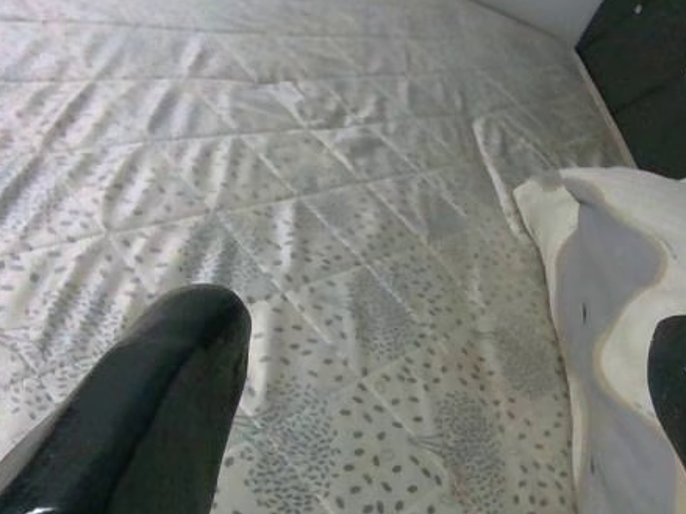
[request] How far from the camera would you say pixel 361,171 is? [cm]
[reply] It's roughly 71.0 centimetres from the lens.
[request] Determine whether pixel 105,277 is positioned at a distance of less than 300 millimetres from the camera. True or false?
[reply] False.
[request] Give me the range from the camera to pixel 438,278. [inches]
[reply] 24.8 inches.
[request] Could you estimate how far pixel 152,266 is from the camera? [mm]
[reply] Estimated at 504 millimetres.
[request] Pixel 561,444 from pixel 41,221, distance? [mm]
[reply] My estimate is 457 millimetres.
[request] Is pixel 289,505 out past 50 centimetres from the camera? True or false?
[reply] False.
